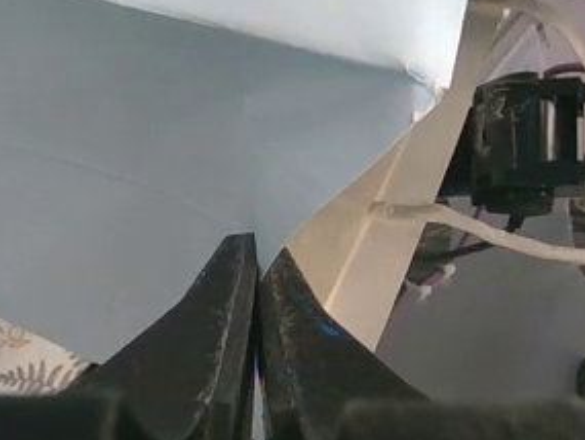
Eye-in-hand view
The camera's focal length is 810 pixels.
measured depth of the point at (284, 46):
12.0 centimeters
camera-to-point at (243, 50) distance:
12.5 centimeters
farther from viewpoint the point at (493, 262) vs the point at (333, 393):
The point at (493, 262)
depth at the point at (193, 406):
7.5 centimeters
